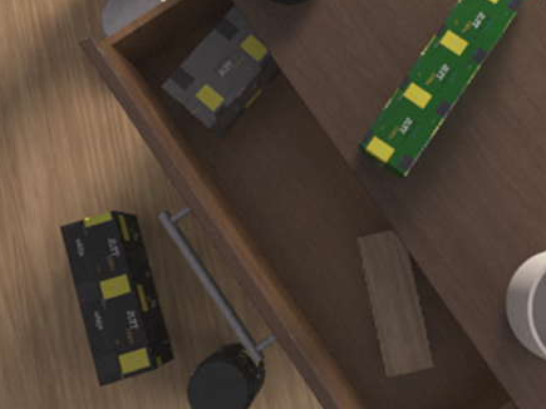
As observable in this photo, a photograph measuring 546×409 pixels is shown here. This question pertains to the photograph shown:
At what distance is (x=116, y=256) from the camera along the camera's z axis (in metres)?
0.866

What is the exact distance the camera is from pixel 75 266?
87.0 cm

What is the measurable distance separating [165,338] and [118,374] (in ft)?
0.283

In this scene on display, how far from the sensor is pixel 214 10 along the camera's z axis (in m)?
0.796

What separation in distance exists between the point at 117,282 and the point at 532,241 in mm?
443

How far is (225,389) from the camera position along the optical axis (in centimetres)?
80.7

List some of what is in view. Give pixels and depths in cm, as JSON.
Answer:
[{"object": "block", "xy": [394, 304], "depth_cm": 73.6}, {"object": "box", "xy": [443, 69], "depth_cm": 62.4}]

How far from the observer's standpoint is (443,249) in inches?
25.65

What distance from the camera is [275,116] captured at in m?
0.805

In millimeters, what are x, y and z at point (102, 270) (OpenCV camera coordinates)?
(-180, 69, 867)

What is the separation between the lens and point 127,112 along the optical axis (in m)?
0.700

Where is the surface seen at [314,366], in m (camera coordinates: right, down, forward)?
(0.036, 0.138, 0.681)

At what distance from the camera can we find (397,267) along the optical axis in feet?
2.422
